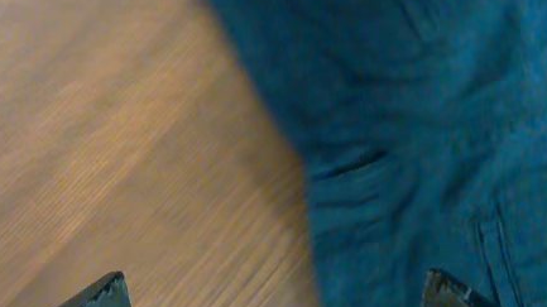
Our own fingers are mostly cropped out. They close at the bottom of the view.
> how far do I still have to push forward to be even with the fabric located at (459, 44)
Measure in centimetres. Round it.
17 cm
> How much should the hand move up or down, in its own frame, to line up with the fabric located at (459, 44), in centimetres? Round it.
Up: 2 cm
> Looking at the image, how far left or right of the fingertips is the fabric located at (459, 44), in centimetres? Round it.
Right: 10 cm
